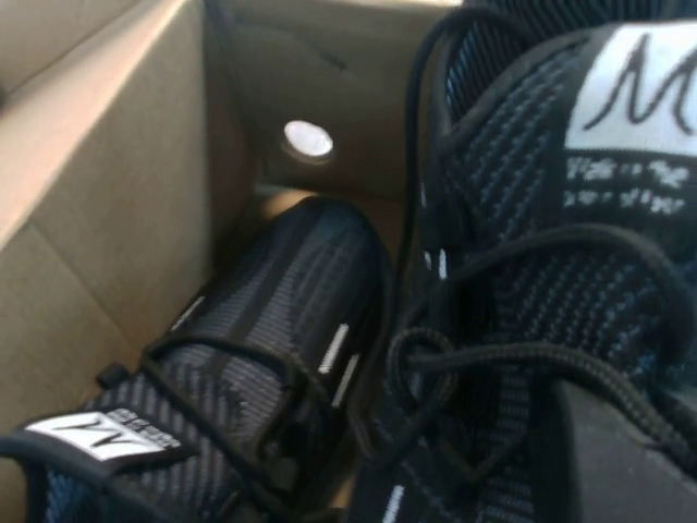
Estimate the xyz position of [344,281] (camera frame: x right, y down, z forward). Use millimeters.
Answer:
(0, 2, 265)

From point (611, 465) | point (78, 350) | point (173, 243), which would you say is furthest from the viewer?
point (173, 243)

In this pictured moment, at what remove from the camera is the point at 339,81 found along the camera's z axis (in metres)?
0.274

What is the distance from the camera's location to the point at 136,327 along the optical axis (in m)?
0.258

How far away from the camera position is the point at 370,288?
276 millimetres

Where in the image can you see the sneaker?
(512, 328)

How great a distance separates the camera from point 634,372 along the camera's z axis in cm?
10.1

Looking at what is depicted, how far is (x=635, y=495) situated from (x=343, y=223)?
0.725ft

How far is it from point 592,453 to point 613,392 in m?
0.016

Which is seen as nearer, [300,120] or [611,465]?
[611,465]

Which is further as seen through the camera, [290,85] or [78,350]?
[290,85]

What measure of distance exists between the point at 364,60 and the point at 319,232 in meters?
0.071

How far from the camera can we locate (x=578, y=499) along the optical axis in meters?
0.070

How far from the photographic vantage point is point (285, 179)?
0.336m

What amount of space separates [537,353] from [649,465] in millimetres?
26

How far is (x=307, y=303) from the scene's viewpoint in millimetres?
251

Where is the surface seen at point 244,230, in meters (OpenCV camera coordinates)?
(-0.050, -0.023, 0.326)

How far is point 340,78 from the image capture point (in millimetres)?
273
